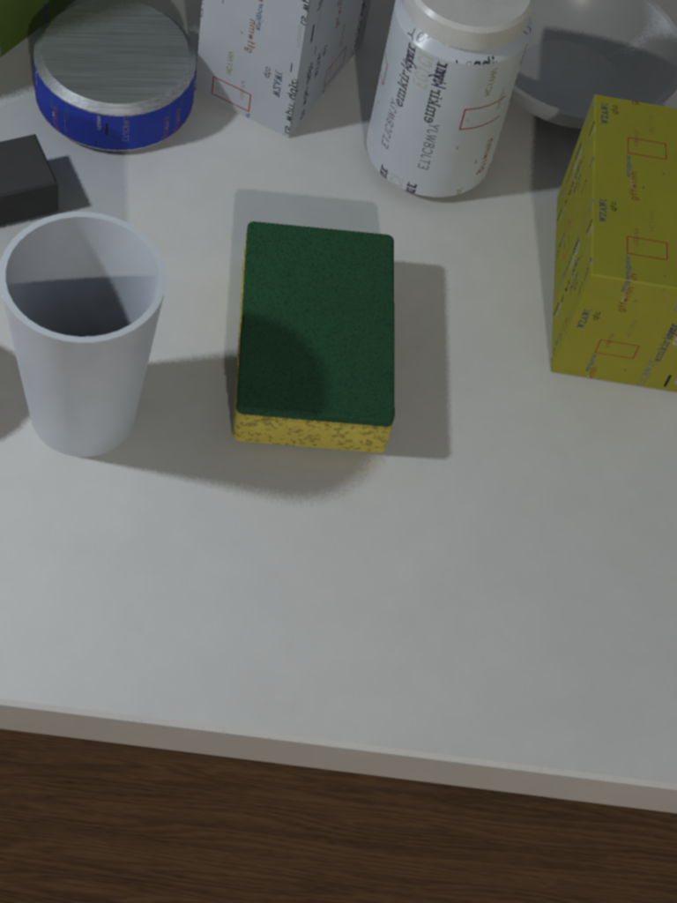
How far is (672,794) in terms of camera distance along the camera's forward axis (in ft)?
2.347

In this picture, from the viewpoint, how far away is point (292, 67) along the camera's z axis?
2.767ft

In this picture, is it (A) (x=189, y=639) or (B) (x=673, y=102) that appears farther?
(B) (x=673, y=102)

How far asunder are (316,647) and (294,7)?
0.321 metres

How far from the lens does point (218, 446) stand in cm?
77.3

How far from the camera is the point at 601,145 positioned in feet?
2.634

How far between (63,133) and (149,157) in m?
0.046

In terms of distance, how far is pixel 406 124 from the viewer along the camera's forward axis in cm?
83.2

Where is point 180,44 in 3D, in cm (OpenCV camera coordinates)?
(-8.4, -21.6, 86.3)

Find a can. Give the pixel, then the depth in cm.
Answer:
(114, 74), 84.6 cm

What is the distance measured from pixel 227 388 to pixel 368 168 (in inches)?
6.56

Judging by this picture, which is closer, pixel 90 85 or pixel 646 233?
pixel 646 233

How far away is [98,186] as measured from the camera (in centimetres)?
84.9

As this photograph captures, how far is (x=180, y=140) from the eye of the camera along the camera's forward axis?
34.41 inches

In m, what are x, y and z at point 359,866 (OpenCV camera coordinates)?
(0.017, 0.342, 1.344)

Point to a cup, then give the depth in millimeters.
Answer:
(82, 298), 742 millimeters

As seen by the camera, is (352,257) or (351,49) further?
(351,49)

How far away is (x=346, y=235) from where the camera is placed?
81.4 centimetres

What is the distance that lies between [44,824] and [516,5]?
0.818m
